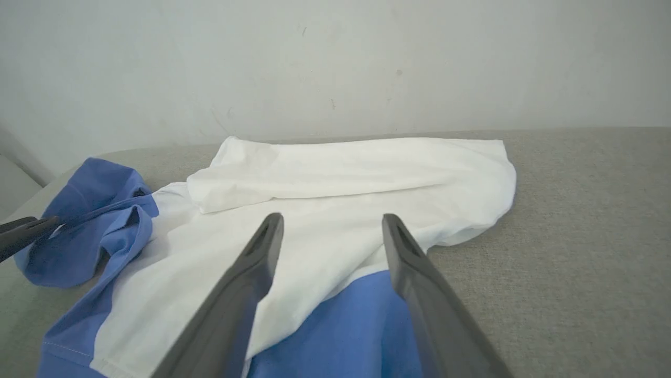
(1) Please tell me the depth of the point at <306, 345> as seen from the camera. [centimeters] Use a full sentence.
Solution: Looking through the camera, the point at <306, 345> is about 16.6 centimeters away.
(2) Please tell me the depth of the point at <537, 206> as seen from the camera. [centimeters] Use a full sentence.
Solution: Looking through the camera, the point at <537, 206> is about 23.1 centimeters away.
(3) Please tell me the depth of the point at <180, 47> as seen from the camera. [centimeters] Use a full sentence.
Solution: Looking through the camera, the point at <180, 47> is about 46.7 centimeters away.
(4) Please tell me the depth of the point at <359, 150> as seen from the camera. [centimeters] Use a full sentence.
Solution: Looking through the camera, the point at <359, 150> is about 31.1 centimeters away.
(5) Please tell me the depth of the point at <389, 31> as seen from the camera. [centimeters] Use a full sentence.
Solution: Looking through the camera, the point at <389, 31> is about 40.0 centimeters away.
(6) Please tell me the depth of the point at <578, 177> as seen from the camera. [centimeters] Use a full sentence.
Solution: Looking through the camera, the point at <578, 177> is about 25.6 centimeters away.
